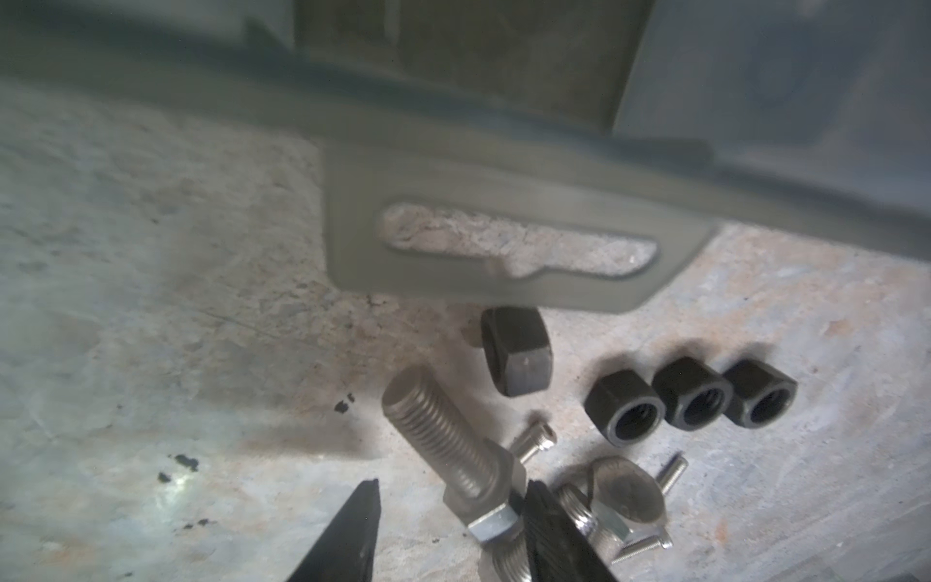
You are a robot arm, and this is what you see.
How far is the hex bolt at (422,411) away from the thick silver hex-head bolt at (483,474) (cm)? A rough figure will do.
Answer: Approx. 3 cm.
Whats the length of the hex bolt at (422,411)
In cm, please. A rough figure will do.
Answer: Approx. 4 cm.
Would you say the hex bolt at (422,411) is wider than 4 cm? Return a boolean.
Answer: False
